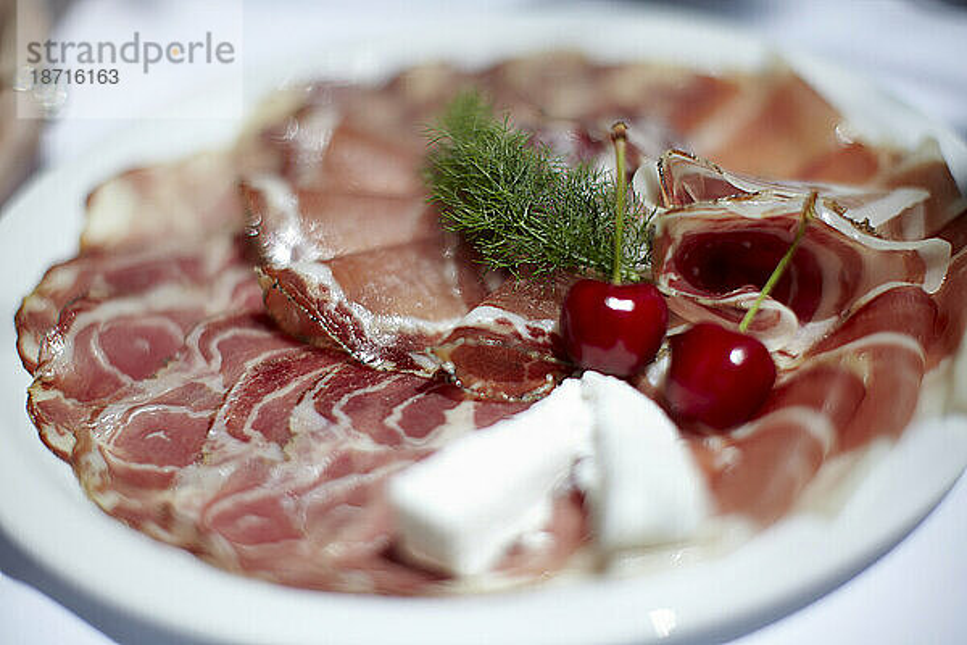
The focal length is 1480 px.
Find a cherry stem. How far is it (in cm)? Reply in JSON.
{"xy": [619, 195], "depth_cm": 34.2}
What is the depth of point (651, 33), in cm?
47.8
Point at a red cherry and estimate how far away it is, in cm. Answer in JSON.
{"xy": [717, 376], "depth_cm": 32.6}
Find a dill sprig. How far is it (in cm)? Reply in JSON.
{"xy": [529, 199], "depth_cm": 37.4}
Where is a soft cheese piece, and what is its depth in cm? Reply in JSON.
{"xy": [490, 484], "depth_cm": 30.1}
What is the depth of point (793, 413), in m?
0.322
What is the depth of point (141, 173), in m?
0.422
